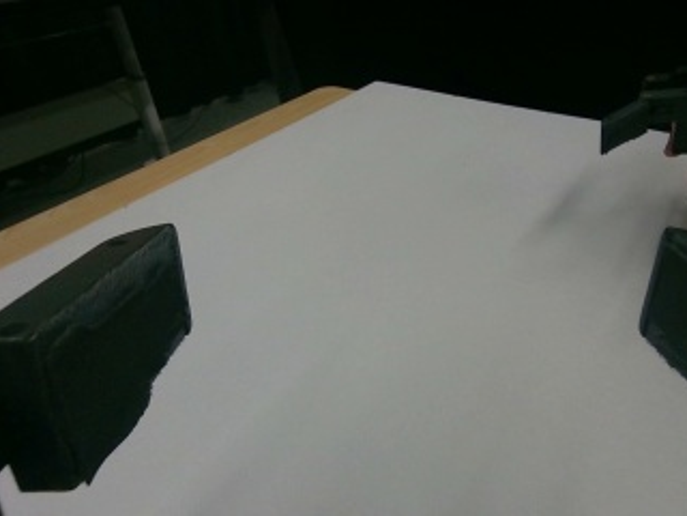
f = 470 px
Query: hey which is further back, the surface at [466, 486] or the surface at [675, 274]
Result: The surface at [466, 486], by depth.
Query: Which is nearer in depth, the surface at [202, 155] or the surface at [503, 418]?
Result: That would be the surface at [503, 418].
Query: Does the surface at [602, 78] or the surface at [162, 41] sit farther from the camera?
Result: The surface at [162, 41].
